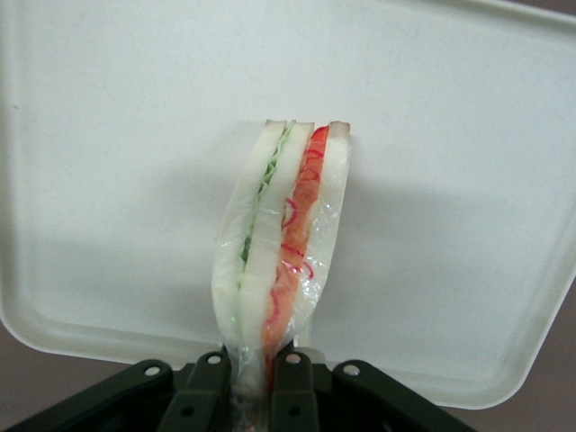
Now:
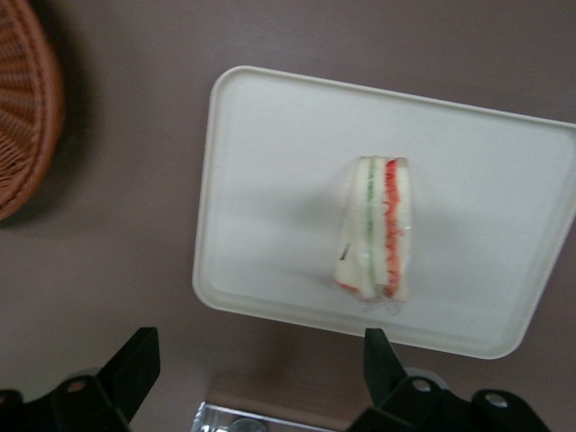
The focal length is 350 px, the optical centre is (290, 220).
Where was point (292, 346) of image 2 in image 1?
hidden
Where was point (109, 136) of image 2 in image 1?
out of view
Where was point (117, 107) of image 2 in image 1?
out of view
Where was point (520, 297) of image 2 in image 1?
[523, 317]
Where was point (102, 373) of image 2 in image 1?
on the gripper
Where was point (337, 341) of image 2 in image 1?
hidden
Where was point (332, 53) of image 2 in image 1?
out of view
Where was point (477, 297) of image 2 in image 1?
[460, 320]
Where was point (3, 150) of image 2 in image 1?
out of view
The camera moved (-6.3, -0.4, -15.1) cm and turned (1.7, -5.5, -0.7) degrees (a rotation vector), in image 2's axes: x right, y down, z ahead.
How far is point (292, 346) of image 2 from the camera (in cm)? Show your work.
Match in image 1: hidden, so can't triangulate
Estimated depth ≈ 42.7 cm
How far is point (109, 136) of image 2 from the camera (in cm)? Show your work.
Match in image 1: out of view, so can't triangulate
Estimated depth ≈ 37.1 cm
